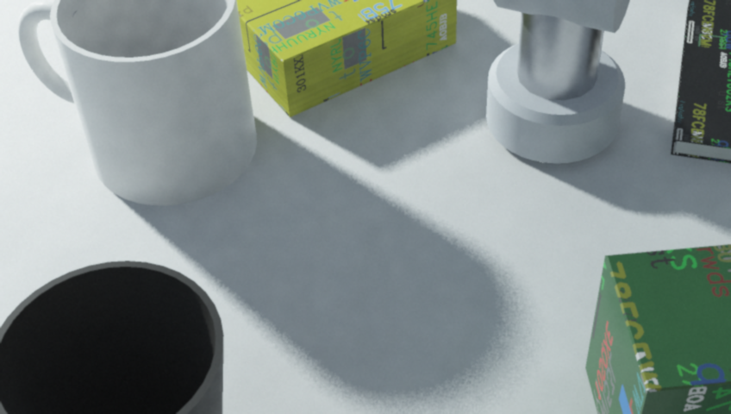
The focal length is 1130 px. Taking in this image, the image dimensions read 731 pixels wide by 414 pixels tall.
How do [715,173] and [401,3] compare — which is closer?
[715,173]

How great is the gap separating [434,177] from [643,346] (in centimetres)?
20.2

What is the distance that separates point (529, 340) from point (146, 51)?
10.54 inches

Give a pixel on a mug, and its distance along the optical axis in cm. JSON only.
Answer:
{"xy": [156, 102], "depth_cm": 54.3}

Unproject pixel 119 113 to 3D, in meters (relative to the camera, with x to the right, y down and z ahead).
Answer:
(-0.120, -0.046, 0.549)

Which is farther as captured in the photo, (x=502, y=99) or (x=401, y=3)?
(x=401, y=3)

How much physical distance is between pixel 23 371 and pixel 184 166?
6.68 inches

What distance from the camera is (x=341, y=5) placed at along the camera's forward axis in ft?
2.098

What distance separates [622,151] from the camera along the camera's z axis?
60.9 cm

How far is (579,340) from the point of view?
0.524m

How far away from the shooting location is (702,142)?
595mm

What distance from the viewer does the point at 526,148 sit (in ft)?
1.961

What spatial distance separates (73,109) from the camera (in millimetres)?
650

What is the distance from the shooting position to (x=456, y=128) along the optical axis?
62.7 centimetres

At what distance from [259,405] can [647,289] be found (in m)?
0.180

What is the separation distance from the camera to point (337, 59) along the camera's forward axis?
0.629m

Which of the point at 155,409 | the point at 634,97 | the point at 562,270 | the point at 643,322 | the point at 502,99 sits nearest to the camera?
the point at 643,322

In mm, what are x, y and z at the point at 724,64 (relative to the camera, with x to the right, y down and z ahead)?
(203, -81, 638)
